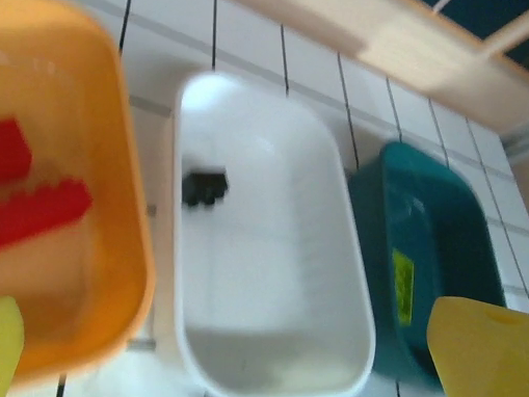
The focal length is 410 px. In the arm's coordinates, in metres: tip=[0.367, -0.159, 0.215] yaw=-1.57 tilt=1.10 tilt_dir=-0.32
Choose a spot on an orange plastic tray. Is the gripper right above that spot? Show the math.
Orange plastic tray: pixel (132, 228)
Going straight down, the gripper lands at: (70, 367)
Gap right in the image ≈ 0.025 m
Gap up in the image ≈ 0.080 m
Image right, in the arm's axes = (cos(yaw), sin(yaw)) = (cos(-1.57), sin(-1.57)) = (0.001, -1.000)
Image up, in the arm's axes = (-sin(yaw), cos(yaw)) = (1.000, 0.001)
Move = gap right * image right + gap up * image up = 0.025 * (0.001, -1.000) + 0.080 * (1.000, 0.001) = (0.080, -0.025) m
New position = tip + move = (0.367, -0.159) + (0.080, -0.025) = (0.447, -0.184) m
Length of the move = sqrt(0.080^2 + (-0.025)^2) = 0.084 m
Lined up (within 0.02 m)? 0.084 >= 0.02, so no
